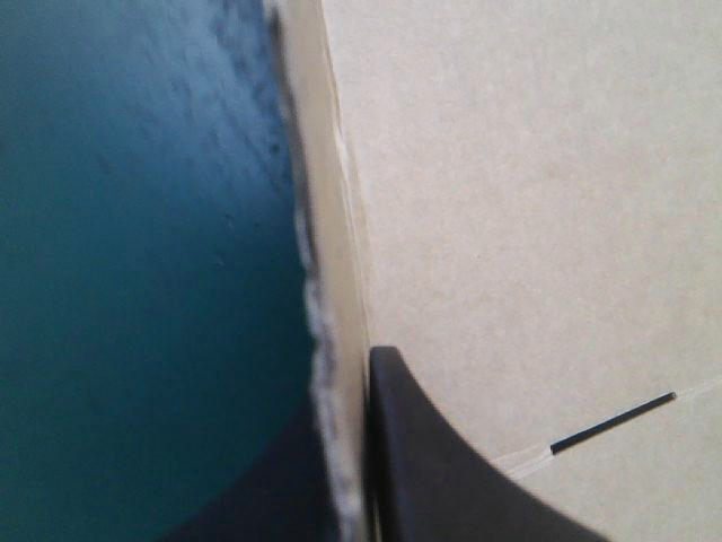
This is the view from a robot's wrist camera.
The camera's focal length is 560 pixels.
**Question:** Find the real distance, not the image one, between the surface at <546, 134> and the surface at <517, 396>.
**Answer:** approximately 103mm

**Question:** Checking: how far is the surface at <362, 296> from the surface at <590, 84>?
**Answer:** approximately 120mm

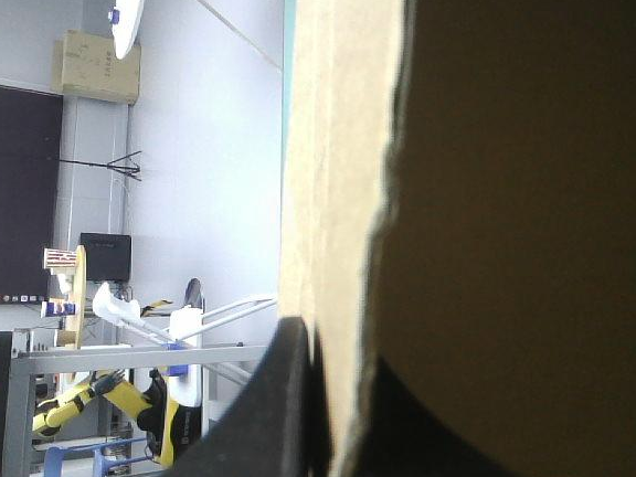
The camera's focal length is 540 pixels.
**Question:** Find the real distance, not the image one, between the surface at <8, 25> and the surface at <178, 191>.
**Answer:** approximately 2311mm

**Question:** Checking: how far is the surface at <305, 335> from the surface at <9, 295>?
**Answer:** approximately 4547mm

